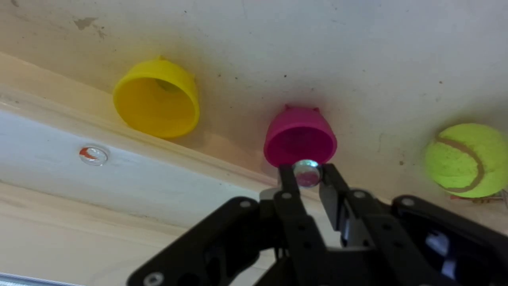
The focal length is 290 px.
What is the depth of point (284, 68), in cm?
22.1
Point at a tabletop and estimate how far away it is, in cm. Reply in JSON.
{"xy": [381, 63], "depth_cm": 21.8}
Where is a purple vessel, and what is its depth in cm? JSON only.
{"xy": [296, 118], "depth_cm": 22.0}
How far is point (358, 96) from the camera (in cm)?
24.0
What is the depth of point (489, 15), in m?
0.190
